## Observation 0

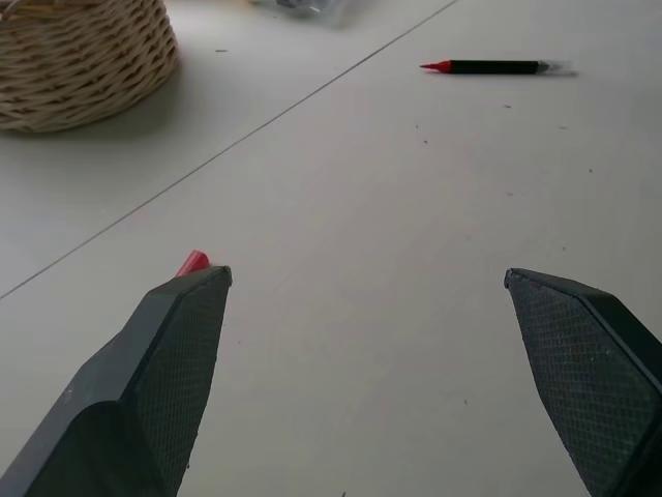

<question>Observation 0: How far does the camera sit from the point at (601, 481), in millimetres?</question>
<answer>Around 67 mm</answer>
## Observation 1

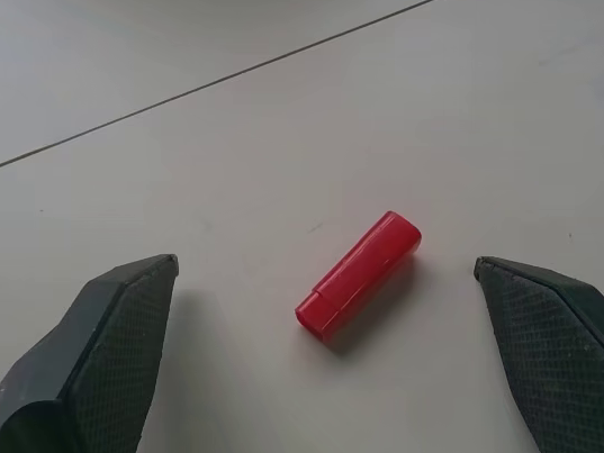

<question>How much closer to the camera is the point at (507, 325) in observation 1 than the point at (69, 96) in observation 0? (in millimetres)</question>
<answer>231 mm</answer>
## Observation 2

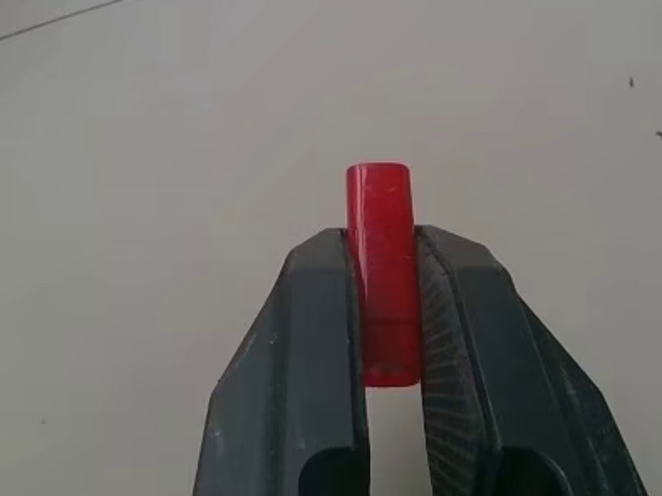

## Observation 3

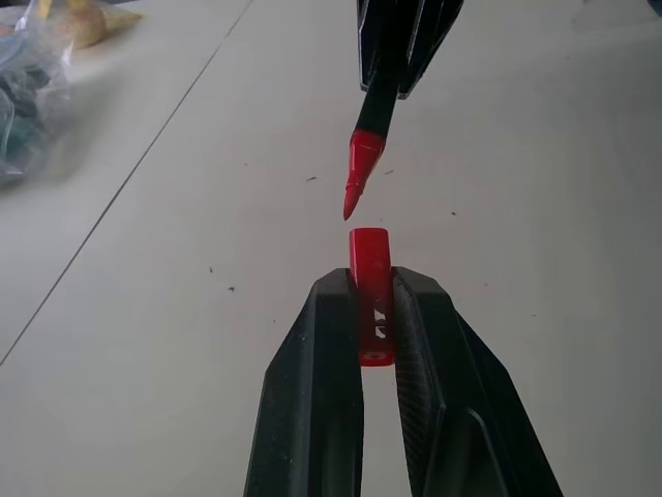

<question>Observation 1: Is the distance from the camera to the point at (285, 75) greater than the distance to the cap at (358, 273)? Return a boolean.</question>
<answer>True</answer>
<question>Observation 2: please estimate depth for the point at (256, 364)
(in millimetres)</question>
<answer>Around 70 mm</answer>
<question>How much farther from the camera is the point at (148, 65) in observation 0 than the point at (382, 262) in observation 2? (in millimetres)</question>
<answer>259 mm</answer>
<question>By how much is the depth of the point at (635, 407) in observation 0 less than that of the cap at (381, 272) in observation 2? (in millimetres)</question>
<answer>32 mm</answer>
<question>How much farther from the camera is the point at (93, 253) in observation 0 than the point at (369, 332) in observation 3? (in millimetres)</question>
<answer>184 mm</answer>
